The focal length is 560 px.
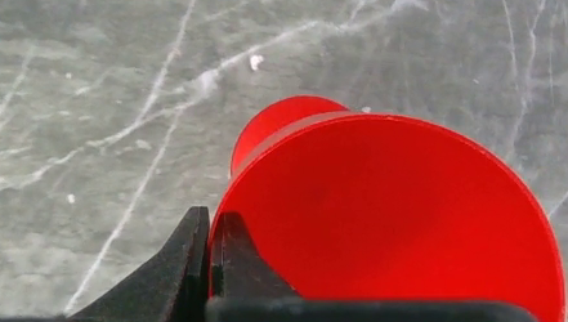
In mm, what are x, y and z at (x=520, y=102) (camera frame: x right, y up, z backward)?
(153, 38, -375)

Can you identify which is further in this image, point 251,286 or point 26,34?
point 26,34

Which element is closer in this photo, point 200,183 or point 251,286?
point 251,286

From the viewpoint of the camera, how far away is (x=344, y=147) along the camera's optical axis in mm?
144

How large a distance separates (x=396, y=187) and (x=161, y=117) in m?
0.221

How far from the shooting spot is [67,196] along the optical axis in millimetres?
328

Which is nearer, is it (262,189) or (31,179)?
(262,189)

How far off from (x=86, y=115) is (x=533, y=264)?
0.269m

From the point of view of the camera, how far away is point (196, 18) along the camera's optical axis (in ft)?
1.128

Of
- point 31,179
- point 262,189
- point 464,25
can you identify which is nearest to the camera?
point 262,189

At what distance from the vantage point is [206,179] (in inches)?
13.45

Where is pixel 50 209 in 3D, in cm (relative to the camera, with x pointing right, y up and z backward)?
(-14.1, -2.9, -32.6)

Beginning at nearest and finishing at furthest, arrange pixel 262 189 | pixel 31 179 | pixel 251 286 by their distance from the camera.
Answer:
pixel 251 286
pixel 262 189
pixel 31 179

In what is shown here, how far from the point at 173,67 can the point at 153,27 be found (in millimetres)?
28

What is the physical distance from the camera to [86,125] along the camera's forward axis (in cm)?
33.1

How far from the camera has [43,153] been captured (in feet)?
1.072

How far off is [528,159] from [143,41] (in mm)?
258

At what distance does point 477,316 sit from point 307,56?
0.328 m

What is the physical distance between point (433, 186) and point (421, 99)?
0.755 ft

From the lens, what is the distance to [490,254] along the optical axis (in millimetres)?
143

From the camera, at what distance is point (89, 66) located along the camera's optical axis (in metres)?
0.333

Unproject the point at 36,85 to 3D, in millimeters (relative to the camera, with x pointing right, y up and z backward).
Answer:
(-151, 46, -327)

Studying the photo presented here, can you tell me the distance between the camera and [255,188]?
0.139 meters
